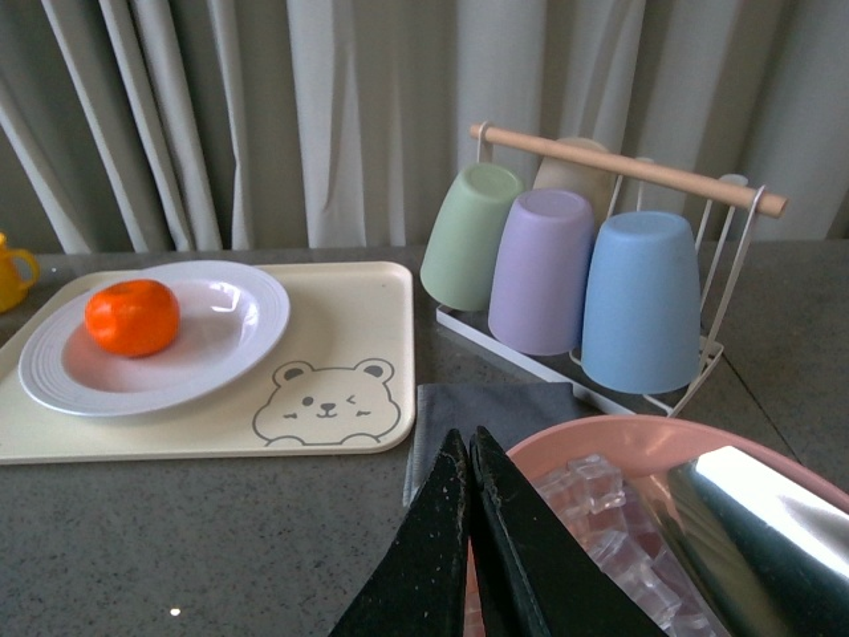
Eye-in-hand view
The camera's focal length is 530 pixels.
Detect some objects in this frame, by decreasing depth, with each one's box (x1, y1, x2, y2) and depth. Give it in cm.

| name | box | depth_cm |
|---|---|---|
| beige cup | [0, 232, 40, 313] | 55.7 |
| white plate | [19, 261, 291, 417] | 51.4 |
| cream bear tray | [0, 261, 415, 463] | 45.2 |
| orange persimmon | [84, 279, 180, 357] | 44.2 |
| beige cup | [533, 137, 616, 228] | 43.1 |
| green cup | [421, 163, 525, 311] | 42.1 |
| dark gray cloth | [403, 382, 601, 506] | 39.4 |
| purple cup | [488, 188, 594, 356] | 36.9 |
| blue cup | [581, 211, 700, 394] | 32.6 |
| shiny metal scoop | [631, 447, 849, 637] | 24.4 |

